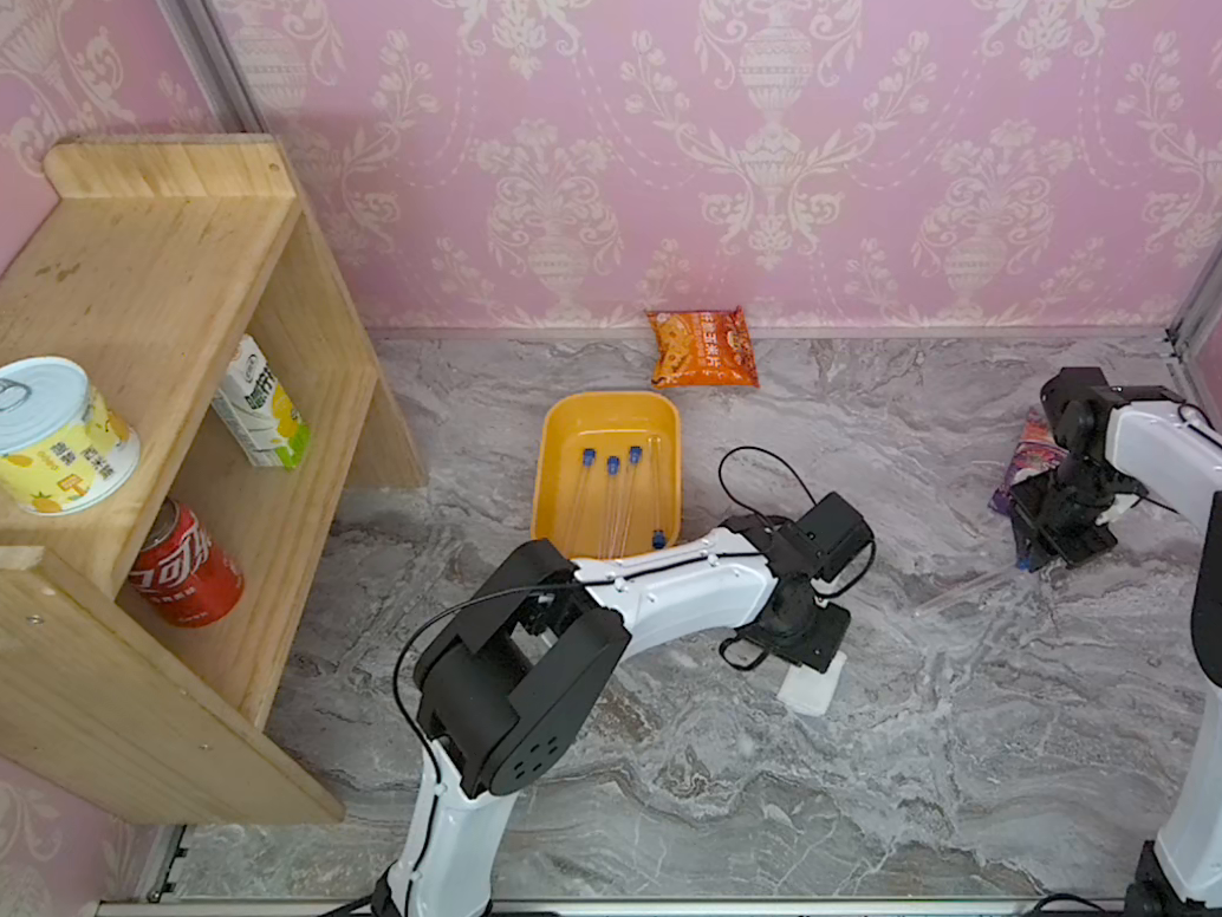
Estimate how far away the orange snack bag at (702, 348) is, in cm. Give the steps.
Endpoints: (652, 350), (753, 346)
True size: about 13.9 cm
Apparent size = sqrt((753 - 652)^2 + (350 - 346)^2) = 101 px
Focal length: about 880 px
Depth = focal length * true size / apparent size = 880 * 13.9 / 101 = 121.1 cm
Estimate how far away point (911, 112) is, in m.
1.00
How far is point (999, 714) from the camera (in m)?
0.89
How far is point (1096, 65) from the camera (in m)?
0.96
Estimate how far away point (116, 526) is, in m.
0.54
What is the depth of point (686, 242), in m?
1.14
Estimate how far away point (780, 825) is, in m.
0.83
